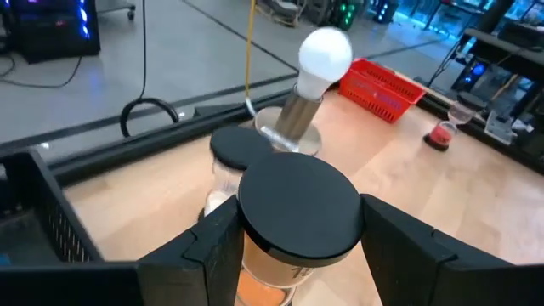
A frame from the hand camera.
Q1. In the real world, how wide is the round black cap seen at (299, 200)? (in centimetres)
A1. around 4.3 cm

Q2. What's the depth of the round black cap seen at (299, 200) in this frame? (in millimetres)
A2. around 95 mm

